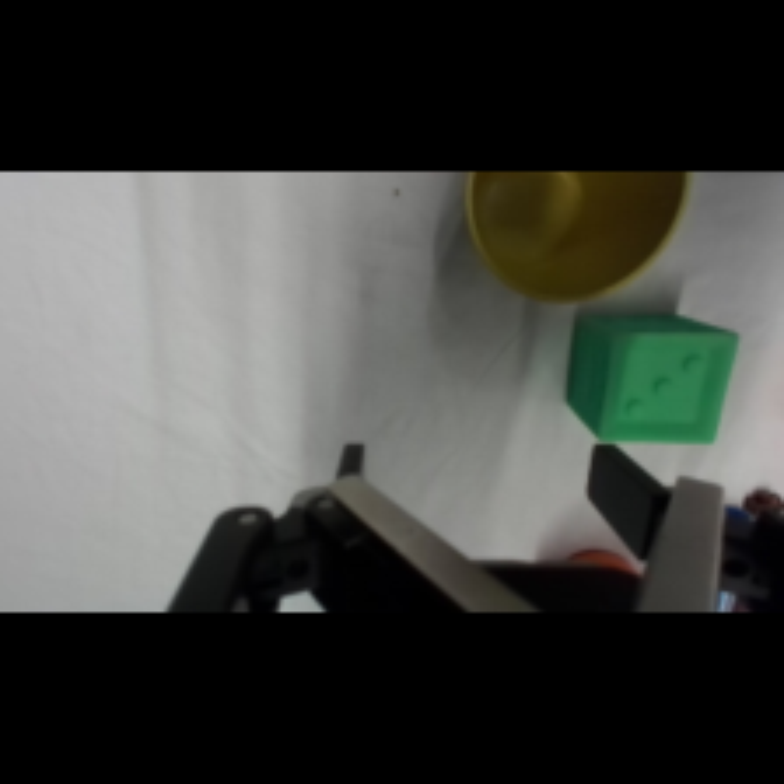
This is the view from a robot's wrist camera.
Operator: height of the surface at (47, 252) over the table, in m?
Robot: 0.000
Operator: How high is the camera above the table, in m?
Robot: 0.254
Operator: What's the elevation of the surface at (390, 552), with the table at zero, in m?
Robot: 0.181
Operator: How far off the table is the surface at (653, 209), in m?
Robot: 0.067
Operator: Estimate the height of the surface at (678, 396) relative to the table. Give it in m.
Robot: 0.050
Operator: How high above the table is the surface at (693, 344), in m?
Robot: 0.050
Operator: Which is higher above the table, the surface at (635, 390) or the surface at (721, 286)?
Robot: surface at (635, 390)
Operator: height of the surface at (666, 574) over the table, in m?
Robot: 0.187
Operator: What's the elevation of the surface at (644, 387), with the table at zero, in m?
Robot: 0.050
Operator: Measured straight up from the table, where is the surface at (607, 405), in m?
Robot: 0.051
